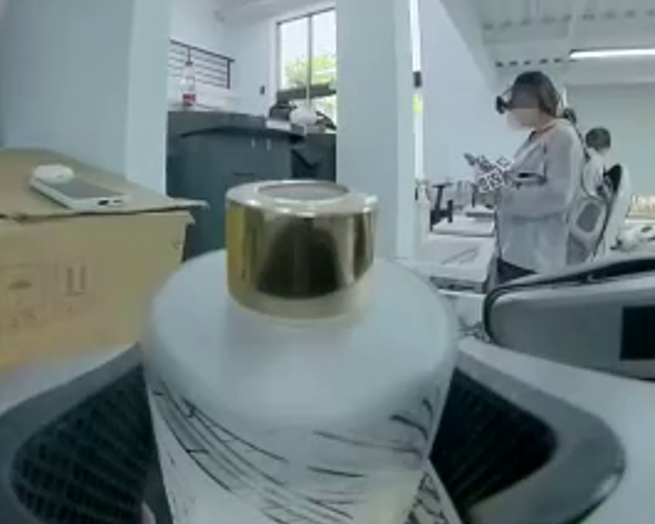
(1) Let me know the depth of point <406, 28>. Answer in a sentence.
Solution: Point <406, 28> is at a depth of 122.2cm.
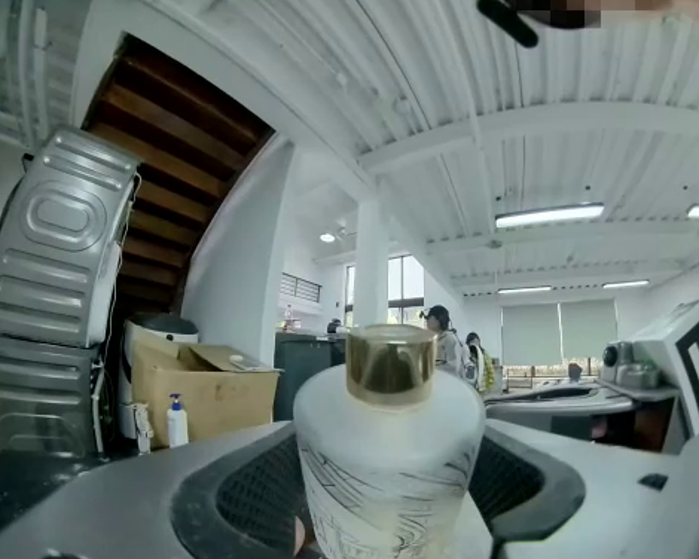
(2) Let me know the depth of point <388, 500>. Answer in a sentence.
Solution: Point <388, 500> is at a depth of 5.5cm.
